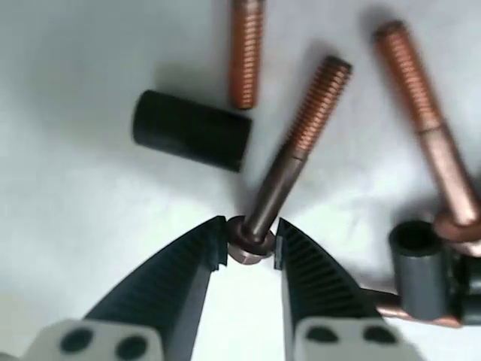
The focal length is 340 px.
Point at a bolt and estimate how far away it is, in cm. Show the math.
Pixel: (289, 161)
Opposite edges: (240, 262), (331, 56)
Size in pixels = sqrt((331 - 240)^2 + (262 - 56)^2) = 225 px
Physical size ≈ 7.8 cm
Distance = focal length * physical size / size in pixels = 340 * 7.8 / 225 = 11.8 cm
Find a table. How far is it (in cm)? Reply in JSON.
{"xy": [68, 226], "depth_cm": 16.2}
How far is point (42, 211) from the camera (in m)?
0.160
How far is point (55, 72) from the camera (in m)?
0.124
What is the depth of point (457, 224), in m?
0.116
